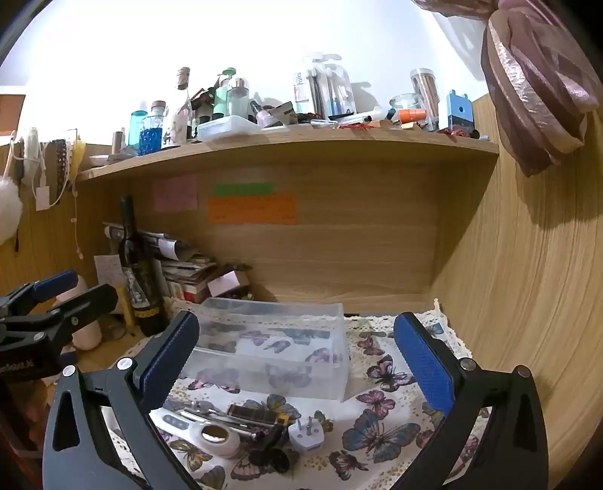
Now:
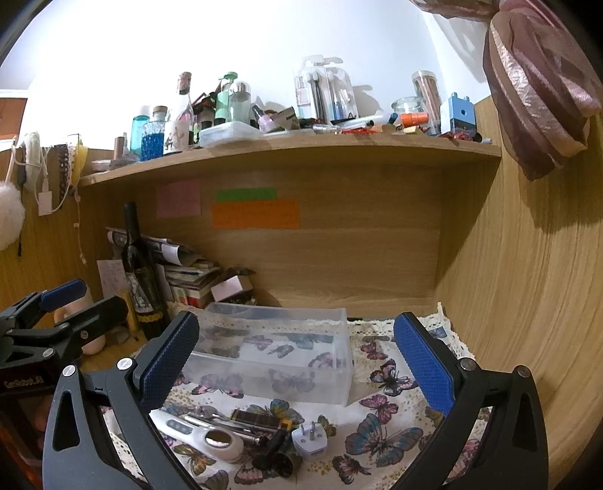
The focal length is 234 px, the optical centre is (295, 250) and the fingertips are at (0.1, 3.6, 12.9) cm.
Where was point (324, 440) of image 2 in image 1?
[320, 435]
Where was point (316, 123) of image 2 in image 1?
[314, 118]
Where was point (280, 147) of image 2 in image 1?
[278, 141]
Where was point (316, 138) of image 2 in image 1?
[314, 133]
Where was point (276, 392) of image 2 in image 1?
[272, 387]
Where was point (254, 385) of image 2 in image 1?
[250, 379]
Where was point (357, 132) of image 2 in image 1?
[354, 127]
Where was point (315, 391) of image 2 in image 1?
[312, 387]
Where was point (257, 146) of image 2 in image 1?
[255, 140]
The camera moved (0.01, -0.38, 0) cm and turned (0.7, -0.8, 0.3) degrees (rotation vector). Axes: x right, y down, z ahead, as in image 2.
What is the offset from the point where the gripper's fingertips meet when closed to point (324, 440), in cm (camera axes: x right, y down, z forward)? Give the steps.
In image 1: (320, 435)
Lens distortion: too large to triangulate
Depth ≈ 19.0 cm
Right of the camera ≈ 3.1 cm
Down from the camera ≈ 20.7 cm
From the fingertips = (right, down, depth) − fingertips = (3.1, 20.7, 19.0) − (0.1, 3.6, 12.9) = (3.0, 17.1, 6.1) cm
Between the fingers? no
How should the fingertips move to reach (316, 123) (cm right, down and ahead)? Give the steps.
In image 1: (314, 118)
Lens distortion: too large to triangulate
Depth ≈ 26.6 cm
Right of the camera ≈ 2.7 cm
Down from the camera ≈ -16.2 cm
From the fingertips = (right, down, depth) − fingertips = (2.7, -16.2, 26.6) − (0.1, 3.6, 12.9) = (2.6, -19.8, 13.7) cm
Between the fingers? no
